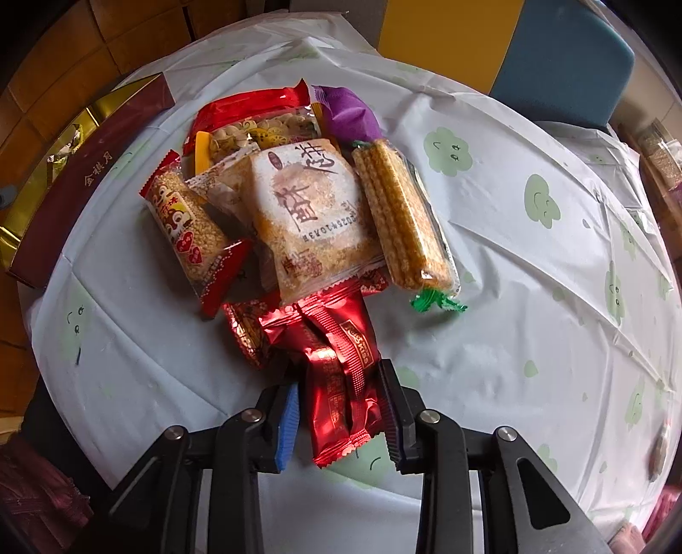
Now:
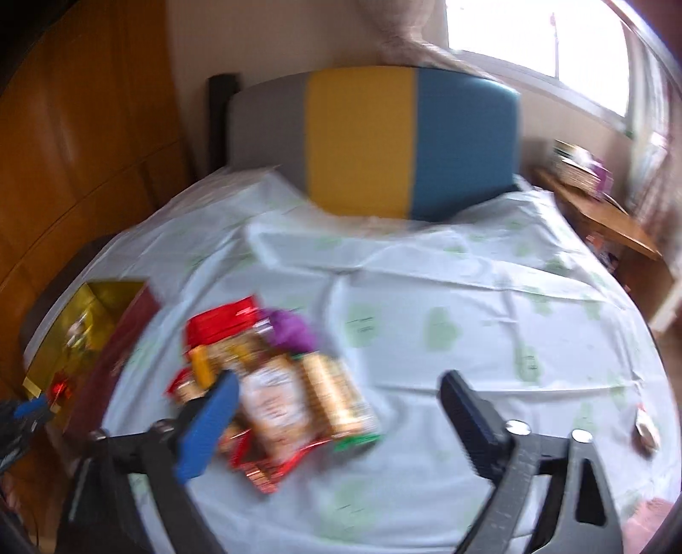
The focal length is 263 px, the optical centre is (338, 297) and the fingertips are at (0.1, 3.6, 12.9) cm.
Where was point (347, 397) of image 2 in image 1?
[428, 221]
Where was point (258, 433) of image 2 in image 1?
[264, 242]
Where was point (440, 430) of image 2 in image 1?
[530, 330]
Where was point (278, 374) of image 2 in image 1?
[317, 157]
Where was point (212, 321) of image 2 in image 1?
[236, 105]
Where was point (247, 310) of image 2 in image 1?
[289, 96]
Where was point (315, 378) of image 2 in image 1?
[382, 173]
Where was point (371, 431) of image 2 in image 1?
[454, 291]
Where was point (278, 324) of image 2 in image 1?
[339, 100]
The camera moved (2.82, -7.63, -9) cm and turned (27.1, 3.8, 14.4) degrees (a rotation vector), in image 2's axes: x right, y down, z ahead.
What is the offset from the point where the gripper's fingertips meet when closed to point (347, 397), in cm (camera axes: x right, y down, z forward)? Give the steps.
Match in image 1: (428, 221)
Lens distortion: too large to triangulate
Depth by eye ≈ 22.3 cm
Right of the camera ≈ 0.7 cm
Down from the camera ≈ 9.0 cm
From the fingertips = (right, down, depth) − fingertips = (0.7, 9.0, 22.3) − (0.1, 3.6, 12.9) = (0.6, 5.4, 9.4) cm
Would the fingertips close on that exact spot? no
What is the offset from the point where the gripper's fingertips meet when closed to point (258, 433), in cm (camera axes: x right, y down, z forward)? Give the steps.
Match in image 1: (264, 242)
Lens distortion: too large to triangulate
Depth by eye ≈ 19.4 cm
Right of the camera ≈ -6.9 cm
Down from the camera ≈ 11.5 cm
From the fingertips = (right, down, depth) − fingertips = (-6.9, 11.5, 19.4) − (0.1, 3.6, 12.9) = (-7.0, 7.9, 6.5) cm
Would the fingertips close on that exact spot? no
